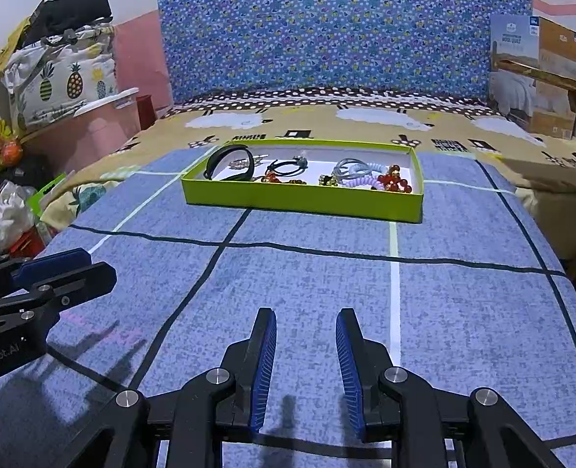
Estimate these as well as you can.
Prompt: Along the viewing direction, how far away is point (288, 177)?
Response: 39.8 cm

Prompt: What's the camera depth reading for point (149, 45)?
Response: 129.8 cm

Prompt: How long would a straight line from point (149, 45) to point (140, 350) be?
Response: 171.3 cm

Prompt: I want to know how far point (357, 227) is from point (119, 68).
Response: 179.0 cm

Prompt: Say whether point (357, 227) is located less than 70 cm from the camera that shot this. Return a boolean.
Response: true

Prompt: how far past point (487, 302) is point (513, 120), depth-wise
Response: 79.4 cm

